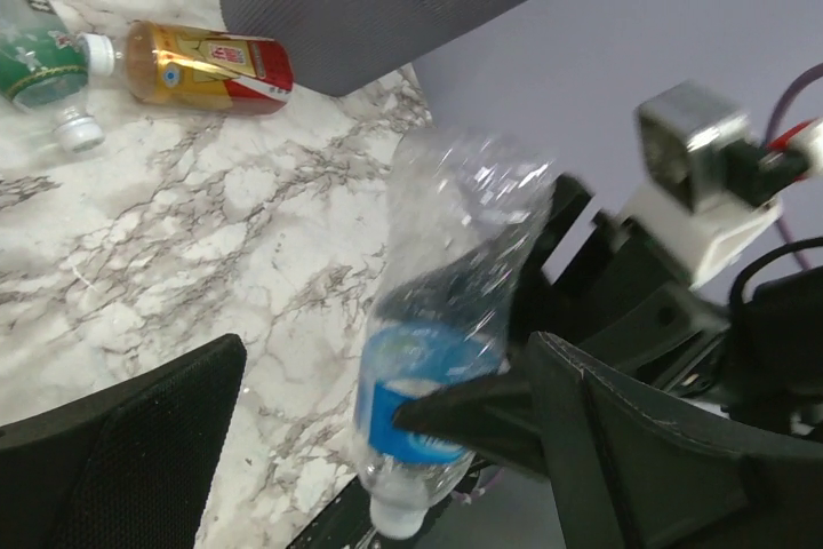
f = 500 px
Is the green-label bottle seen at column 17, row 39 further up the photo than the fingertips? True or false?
True.
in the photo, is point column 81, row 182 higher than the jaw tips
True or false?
True.
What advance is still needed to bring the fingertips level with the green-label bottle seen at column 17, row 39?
Approximately 10.1 inches.
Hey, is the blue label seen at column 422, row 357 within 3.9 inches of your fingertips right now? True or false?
True.
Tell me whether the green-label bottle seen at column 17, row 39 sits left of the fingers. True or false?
True.
